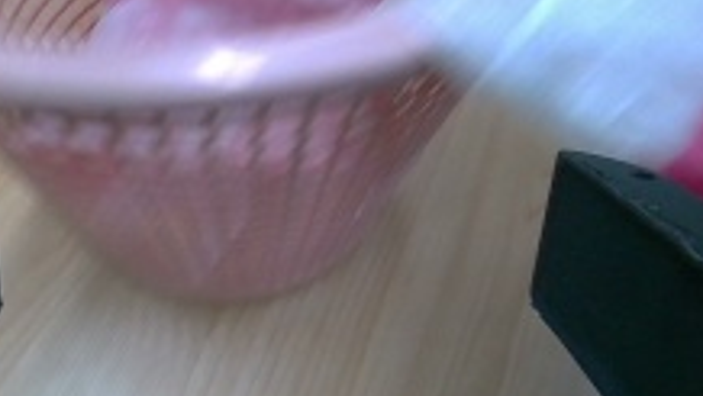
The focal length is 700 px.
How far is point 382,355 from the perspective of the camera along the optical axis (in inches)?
14.17

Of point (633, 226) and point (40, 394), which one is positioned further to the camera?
point (40, 394)

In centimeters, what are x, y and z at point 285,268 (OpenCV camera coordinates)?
(-3.1, 3.3, 32.3)

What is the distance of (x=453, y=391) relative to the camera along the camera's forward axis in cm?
35.5

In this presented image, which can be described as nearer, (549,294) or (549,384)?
(549,294)

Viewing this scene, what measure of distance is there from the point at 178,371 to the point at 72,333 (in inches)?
2.37

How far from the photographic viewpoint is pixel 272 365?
0.351 m

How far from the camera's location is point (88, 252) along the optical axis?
36.5 cm

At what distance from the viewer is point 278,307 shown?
14.37 inches

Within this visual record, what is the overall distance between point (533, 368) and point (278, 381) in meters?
0.125

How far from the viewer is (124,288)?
14.15 inches

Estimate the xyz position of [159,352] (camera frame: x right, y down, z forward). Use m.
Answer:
(-0.098, 0.079, 0.347)

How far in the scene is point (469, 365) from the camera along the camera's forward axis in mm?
362

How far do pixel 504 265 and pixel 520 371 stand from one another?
0.056 m

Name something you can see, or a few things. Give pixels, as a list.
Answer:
- basket (249,201)

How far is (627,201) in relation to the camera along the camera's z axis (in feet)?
0.311

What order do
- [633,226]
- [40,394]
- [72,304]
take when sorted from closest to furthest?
1. [633,226]
2. [40,394]
3. [72,304]

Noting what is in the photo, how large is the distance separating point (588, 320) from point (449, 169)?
0.311m
